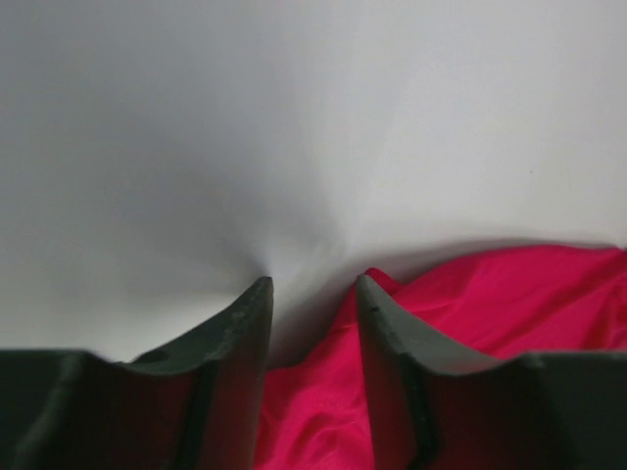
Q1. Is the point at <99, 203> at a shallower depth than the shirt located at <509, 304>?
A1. yes

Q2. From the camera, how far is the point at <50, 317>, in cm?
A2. 11.6

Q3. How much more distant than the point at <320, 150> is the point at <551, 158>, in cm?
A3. 6.5

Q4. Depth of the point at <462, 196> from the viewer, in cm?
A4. 17.8

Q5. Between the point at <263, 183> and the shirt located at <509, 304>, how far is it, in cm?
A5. 20.0

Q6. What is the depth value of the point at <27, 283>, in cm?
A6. 10.8

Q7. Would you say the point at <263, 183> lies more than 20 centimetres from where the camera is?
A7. no

